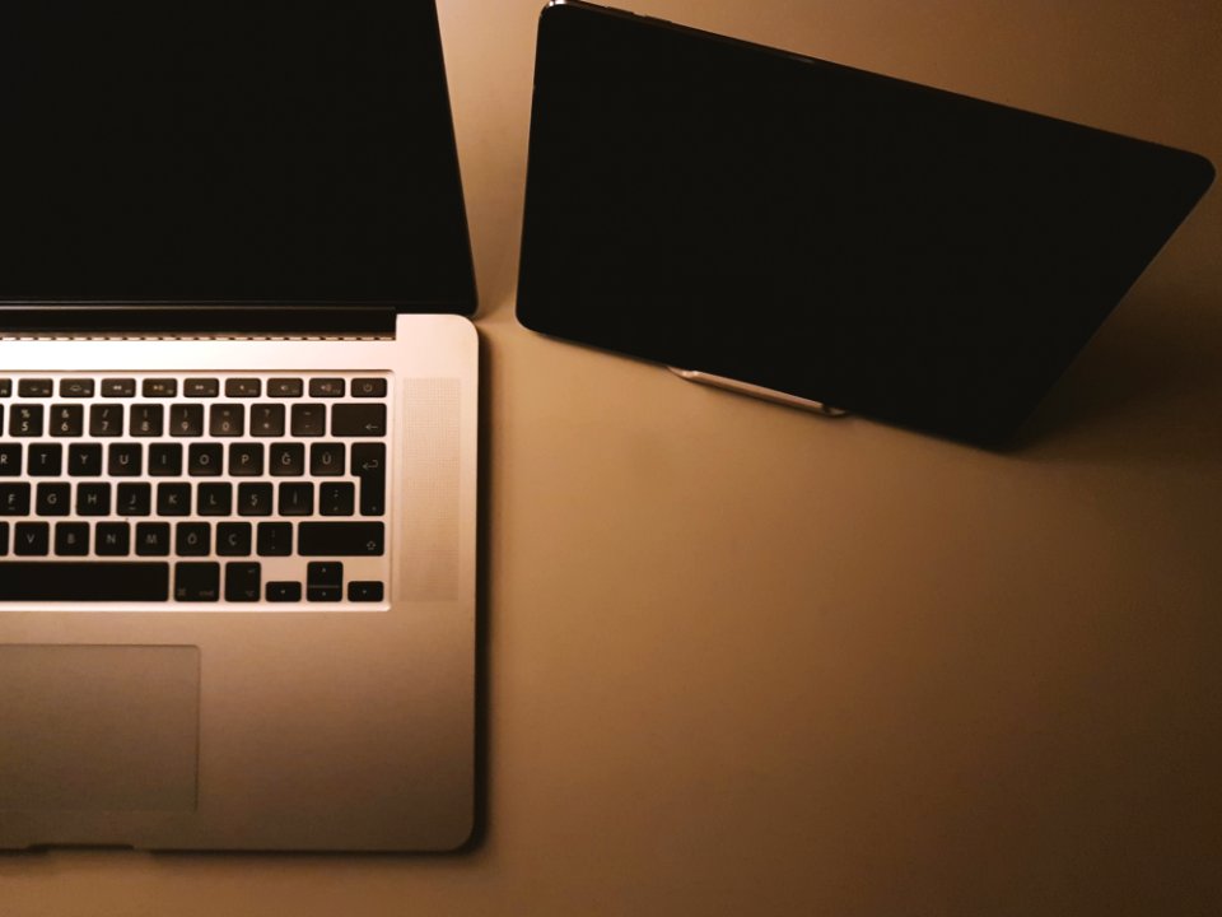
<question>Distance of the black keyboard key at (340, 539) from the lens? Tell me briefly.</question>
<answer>Depth: 0.518 m.</answer>
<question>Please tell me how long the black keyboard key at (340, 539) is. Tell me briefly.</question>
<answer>0.041 m end to end.</answer>
